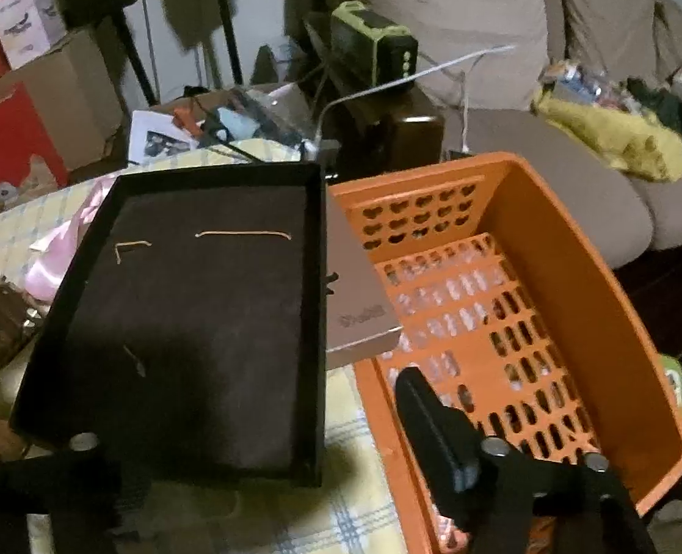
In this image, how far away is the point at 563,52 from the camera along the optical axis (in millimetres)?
802

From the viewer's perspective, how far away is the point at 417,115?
378 millimetres

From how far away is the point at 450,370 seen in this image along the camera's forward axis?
11.70 inches

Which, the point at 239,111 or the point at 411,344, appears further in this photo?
the point at 239,111

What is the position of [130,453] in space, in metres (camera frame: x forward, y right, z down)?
(0.126, -0.085, 0.075)

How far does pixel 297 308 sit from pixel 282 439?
6.2 cm

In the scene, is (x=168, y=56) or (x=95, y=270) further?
(x=168, y=56)

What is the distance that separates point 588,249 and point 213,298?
290 millimetres

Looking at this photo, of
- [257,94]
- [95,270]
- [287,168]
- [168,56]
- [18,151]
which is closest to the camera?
[95,270]

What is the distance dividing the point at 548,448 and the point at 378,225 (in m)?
0.25

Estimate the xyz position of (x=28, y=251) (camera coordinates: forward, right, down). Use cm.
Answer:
(24.1, -26.7, -2.1)

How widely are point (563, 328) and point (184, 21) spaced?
3.450 feet

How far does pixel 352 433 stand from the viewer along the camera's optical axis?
17.1 centimetres

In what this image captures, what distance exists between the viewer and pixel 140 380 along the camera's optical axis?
14.7 centimetres

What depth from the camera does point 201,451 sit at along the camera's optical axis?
0.13m

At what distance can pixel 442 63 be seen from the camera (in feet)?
2.19

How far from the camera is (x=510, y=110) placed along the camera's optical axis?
73.7 cm

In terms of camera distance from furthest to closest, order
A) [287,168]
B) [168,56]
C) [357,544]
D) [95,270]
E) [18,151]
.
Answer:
[168,56]
[18,151]
[287,168]
[95,270]
[357,544]

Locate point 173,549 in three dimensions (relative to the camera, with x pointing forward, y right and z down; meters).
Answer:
(0.128, -0.073, 0.129)

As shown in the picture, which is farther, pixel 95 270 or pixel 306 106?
pixel 306 106

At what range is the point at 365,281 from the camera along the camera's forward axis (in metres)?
0.20

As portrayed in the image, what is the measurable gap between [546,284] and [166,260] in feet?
1.04

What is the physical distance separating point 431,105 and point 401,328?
319 mm
